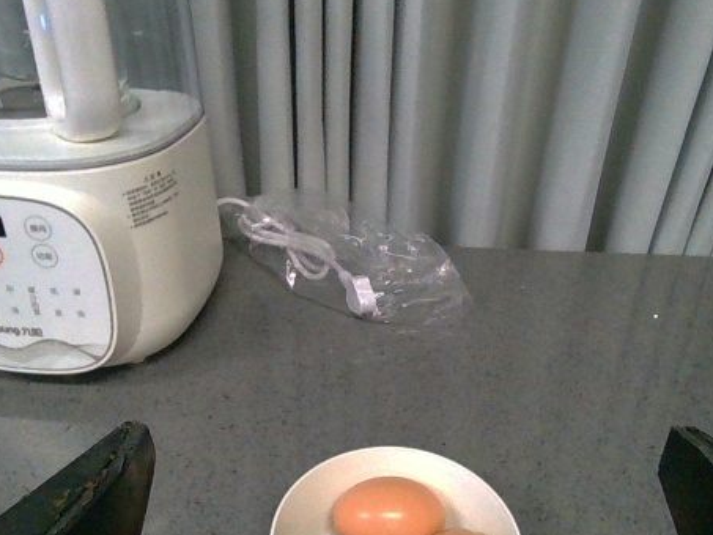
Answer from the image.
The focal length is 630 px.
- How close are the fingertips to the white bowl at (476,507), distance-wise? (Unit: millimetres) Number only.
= 241
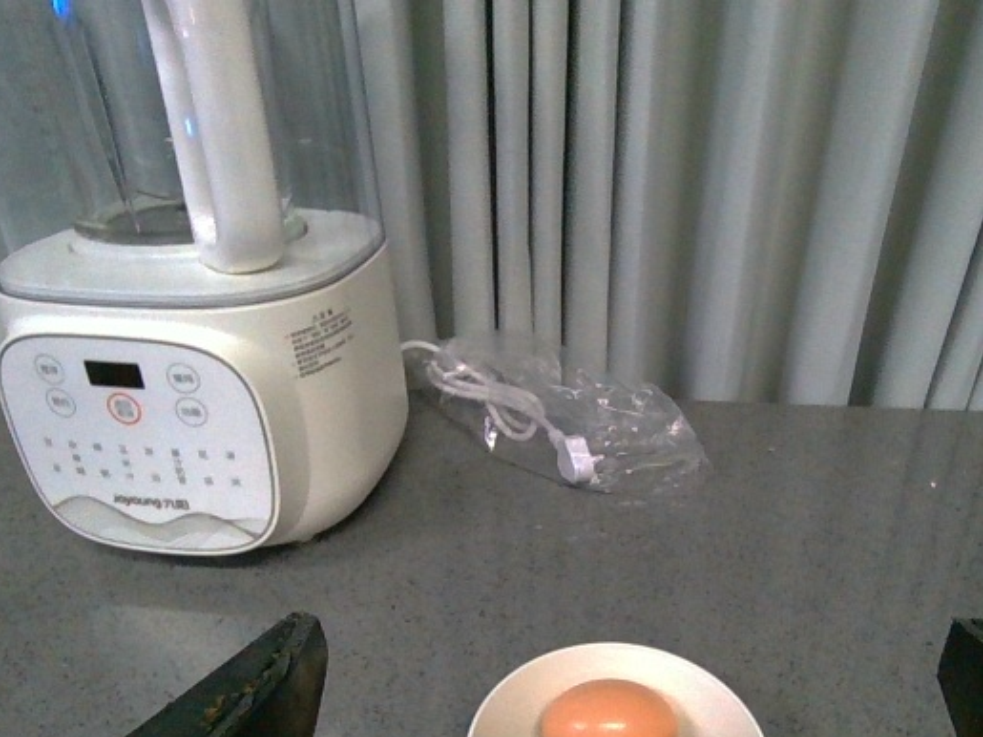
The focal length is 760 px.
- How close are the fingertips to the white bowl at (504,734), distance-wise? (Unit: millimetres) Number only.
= 233
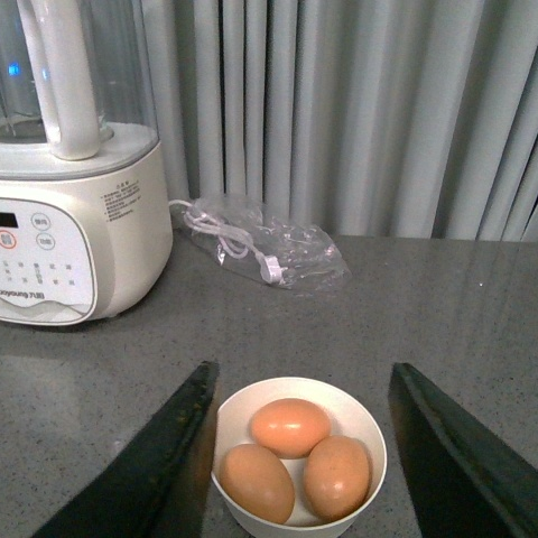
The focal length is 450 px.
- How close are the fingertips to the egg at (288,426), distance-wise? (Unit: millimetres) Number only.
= 225
